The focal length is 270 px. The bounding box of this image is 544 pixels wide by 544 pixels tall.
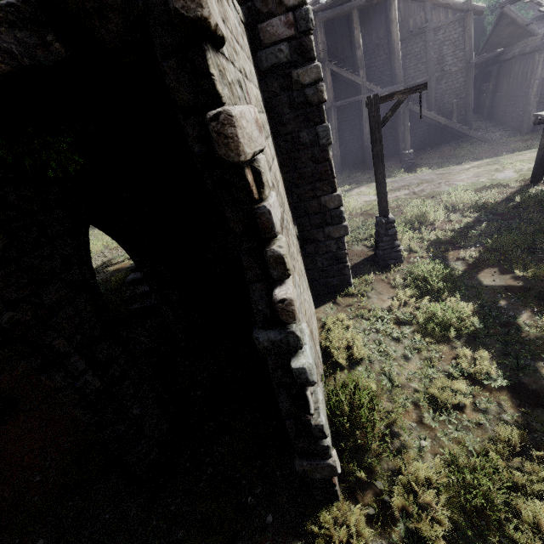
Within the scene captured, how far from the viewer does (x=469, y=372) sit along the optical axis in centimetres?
565

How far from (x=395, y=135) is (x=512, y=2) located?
35.7 ft

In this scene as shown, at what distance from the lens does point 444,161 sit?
725 inches

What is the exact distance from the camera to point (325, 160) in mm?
6711

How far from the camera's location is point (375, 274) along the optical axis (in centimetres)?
922

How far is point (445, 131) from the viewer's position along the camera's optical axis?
70.1 feet

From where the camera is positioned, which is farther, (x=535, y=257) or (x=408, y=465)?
(x=535, y=257)

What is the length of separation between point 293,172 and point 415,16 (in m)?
20.9

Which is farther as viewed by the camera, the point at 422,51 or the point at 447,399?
the point at 422,51

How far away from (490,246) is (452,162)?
10927mm

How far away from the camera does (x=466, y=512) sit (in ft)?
13.0

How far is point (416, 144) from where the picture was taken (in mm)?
21953

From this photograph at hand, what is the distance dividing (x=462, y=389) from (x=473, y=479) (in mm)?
1582

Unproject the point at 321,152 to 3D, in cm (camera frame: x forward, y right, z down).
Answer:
(663, 121, -291)

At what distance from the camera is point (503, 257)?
27.5 ft

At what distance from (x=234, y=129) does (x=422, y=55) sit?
25079 millimetres

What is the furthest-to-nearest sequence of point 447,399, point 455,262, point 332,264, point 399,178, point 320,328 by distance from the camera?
point 399,178 → point 455,262 → point 332,264 → point 320,328 → point 447,399

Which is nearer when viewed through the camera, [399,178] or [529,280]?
[529,280]

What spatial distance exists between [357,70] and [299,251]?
66.9 ft

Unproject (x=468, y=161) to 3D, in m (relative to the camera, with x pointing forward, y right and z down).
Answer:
(16.59, 12.00, -6.77)

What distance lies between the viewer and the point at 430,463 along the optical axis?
4531 mm

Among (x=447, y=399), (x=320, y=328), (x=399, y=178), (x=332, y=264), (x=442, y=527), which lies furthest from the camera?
(x=399, y=178)

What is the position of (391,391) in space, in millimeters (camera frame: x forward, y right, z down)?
(5645, 2478, 2478)
